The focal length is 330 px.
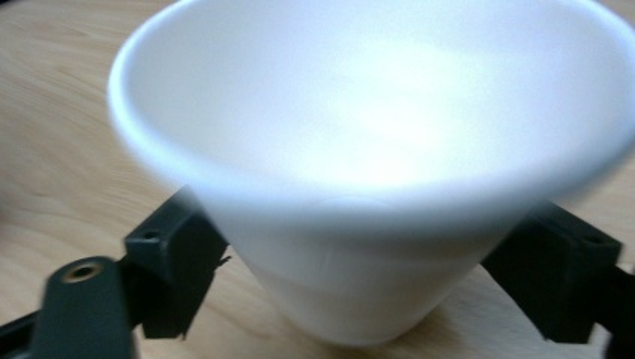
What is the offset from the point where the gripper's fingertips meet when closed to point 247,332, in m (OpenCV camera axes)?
(-0.035, 0.051, 0.008)

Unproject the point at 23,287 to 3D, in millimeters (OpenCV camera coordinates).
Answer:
(-131, 49, 145)

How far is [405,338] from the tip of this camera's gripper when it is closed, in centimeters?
5.4

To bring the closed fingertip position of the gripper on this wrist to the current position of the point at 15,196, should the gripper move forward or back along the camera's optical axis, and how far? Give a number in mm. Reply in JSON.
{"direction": "forward", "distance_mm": 73}

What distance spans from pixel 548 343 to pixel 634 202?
79mm

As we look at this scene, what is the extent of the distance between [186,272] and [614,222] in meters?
0.161

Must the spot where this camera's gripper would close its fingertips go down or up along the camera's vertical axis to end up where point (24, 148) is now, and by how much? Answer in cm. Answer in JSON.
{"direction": "up", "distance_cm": 2.7}

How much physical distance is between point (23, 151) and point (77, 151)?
1.64 inches

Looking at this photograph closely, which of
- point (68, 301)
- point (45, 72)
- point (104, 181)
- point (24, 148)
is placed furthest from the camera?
point (45, 72)

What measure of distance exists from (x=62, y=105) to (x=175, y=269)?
258 millimetres

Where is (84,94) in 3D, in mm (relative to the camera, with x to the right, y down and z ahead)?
(-183, -66, 254)

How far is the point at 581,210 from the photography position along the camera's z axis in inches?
5.37

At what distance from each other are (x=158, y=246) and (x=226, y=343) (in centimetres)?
7.4

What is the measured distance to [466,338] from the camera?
0.110m

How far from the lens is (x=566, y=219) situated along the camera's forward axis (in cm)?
6.9

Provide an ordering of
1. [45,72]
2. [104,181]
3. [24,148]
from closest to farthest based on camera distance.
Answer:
[104,181], [24,148], [45,72]

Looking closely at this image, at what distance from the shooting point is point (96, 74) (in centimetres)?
27.6

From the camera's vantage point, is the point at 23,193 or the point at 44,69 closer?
the point at 23,193

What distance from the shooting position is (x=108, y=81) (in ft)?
0.865

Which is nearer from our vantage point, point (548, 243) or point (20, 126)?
point (548, 243)

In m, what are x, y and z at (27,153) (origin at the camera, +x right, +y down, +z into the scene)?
(-0.189, -0.017, 0.212)

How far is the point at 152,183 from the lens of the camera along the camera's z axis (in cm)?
17.9

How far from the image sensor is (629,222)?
0.130 meters

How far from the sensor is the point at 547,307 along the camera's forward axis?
0.069 m

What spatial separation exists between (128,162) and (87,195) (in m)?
0.028

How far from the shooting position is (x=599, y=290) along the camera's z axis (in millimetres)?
64

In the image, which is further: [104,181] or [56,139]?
[56,139]
